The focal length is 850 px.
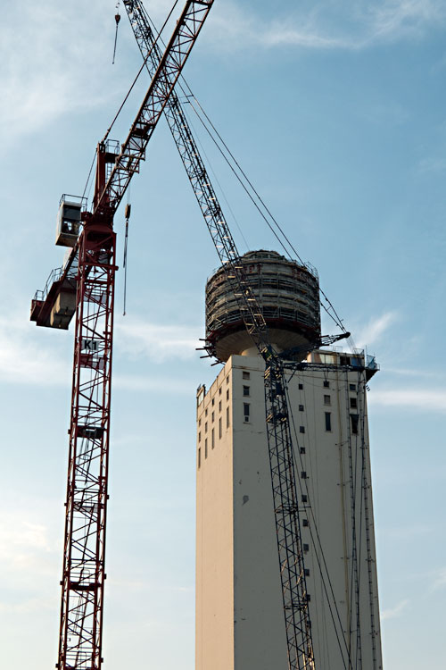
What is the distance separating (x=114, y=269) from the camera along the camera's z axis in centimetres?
7350

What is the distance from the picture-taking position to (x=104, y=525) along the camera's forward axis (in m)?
64.0

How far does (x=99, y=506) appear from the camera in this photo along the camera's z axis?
64.3m

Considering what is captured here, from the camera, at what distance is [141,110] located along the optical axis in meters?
73.6

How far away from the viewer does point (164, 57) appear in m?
71.2

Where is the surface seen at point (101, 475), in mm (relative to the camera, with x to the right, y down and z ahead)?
(-9286, 10715, 65000)

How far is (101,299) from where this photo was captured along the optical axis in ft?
238

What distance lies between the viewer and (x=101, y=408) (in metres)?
67.9

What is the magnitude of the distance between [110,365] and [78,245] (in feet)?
41.7

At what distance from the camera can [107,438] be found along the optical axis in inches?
2635

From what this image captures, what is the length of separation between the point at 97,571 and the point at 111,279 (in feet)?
80.6

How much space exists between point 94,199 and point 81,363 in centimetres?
1558

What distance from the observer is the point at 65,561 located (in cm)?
6272

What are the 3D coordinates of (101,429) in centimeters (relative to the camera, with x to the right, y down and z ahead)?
(-959, 741, 6712)

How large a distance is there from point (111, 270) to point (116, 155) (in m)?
10.8

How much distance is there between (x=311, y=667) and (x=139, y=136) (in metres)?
51.0

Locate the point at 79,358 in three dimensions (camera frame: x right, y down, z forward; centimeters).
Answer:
(-1164, 192, 6931)
